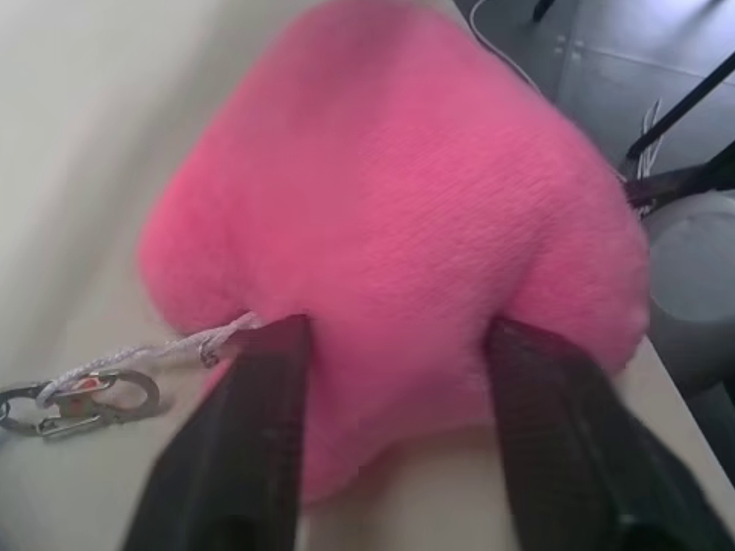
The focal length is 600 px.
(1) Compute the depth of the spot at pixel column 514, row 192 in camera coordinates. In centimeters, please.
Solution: 9.6 cm.
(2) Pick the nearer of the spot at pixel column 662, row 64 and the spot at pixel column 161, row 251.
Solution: The spot at pixel column 161, row 251.
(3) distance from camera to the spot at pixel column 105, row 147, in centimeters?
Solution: 20.5 cm.
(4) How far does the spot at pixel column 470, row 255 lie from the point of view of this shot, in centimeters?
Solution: 9.4 cm.
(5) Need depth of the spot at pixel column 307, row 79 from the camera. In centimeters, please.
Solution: 11.6 cm.
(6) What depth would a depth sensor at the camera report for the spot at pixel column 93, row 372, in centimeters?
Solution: 14.7 cm.
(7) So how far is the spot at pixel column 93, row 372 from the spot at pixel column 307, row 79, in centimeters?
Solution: 8.9 cm.
